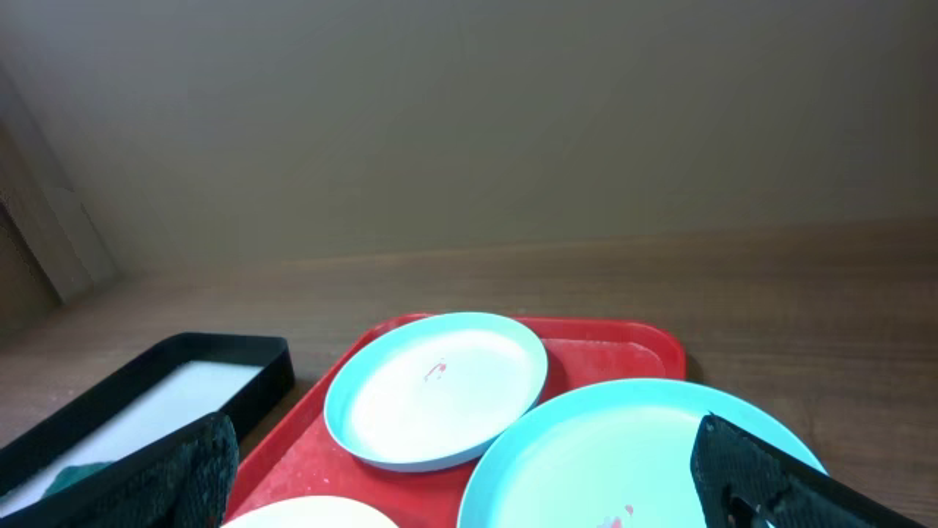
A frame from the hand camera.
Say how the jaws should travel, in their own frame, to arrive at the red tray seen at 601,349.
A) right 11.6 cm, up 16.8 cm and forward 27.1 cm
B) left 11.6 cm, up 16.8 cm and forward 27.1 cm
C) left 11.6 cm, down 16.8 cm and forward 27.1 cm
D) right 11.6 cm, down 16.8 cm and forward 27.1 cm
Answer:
D)
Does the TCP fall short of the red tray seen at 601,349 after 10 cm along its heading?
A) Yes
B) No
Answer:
A)
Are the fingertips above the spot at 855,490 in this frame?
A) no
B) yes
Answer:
B)
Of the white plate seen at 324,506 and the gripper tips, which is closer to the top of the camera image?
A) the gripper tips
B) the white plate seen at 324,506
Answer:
A)
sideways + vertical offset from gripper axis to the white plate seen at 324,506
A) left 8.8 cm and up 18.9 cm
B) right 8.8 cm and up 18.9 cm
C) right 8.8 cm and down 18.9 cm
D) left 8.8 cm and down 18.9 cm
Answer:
D)
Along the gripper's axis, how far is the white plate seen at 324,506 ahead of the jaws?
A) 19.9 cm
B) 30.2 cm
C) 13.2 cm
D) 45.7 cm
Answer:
C)
